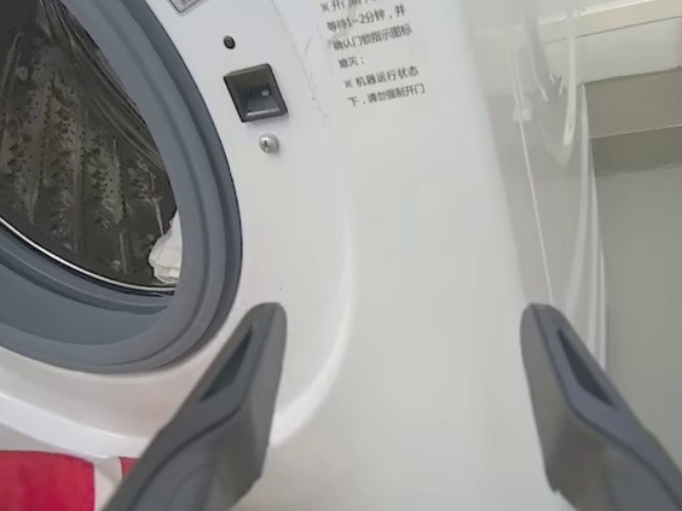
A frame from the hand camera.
Estimate how far from the lens the spot at x=515, y=164 is. Roughly is fine.

21 cm

I want to know how far the spot at x=224, y=237 is from the camera. Roughly is fine.

28 cm

Between the spot at x=392, y=139 and the spot at x=670, y=54, how far is it? Roughly is fine.

83 cm

Guess how far the spot at x=423, y=491 is from the lens. Roughly is fine.

33 cm

Estimate the camera's range to the spot at x=670, y=54. Roughly is fine.

84 cm

Where along the depth axis is the spot at x=27, y=106, counting from the camera? Roughly is fine.

57 cm

nearer the camera? the spot at x=392, y=139 or the spot at x=327, y=474

the spot at x=392, y=139

